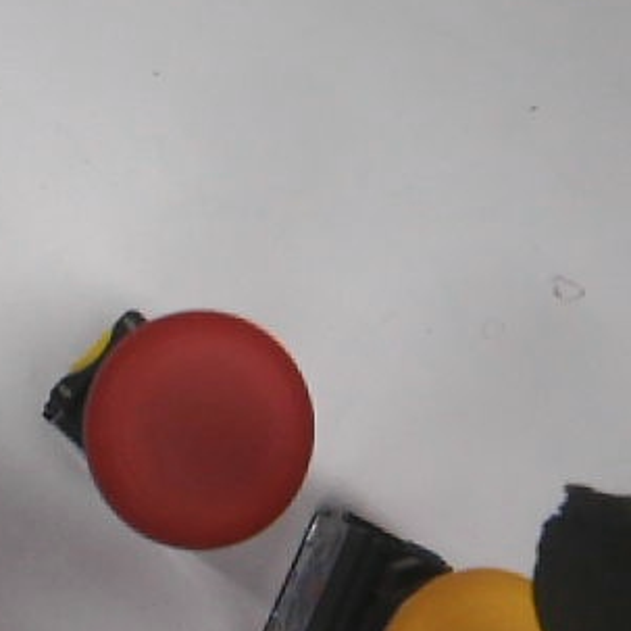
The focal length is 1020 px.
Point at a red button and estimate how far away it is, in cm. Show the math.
Location: (198, 409)
Opposite edges: (198, 313), (198, 548)
Span in pixels = 548 - 313 = 235 px
True span ≈ 3.8 cm
Distance = focal length × true span / span in pixels = 1020 × 3.8 / 235 = 16.5 cm
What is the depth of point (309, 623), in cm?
21.8
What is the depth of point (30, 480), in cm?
23.2
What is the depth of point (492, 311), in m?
0.259
